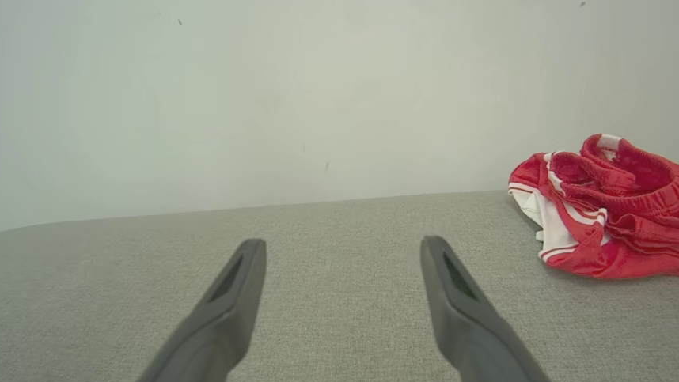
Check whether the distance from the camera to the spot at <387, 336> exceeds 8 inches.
Yes
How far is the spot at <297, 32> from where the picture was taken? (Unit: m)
Approx. 0.596 metres
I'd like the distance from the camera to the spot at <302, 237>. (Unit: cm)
Approx. 40.5 centimetres
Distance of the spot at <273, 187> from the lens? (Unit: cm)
Approx. 68.5 centimetres
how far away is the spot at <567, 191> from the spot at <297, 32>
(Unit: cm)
Approx. 43.5 centimetres
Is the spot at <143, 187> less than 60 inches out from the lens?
Yes
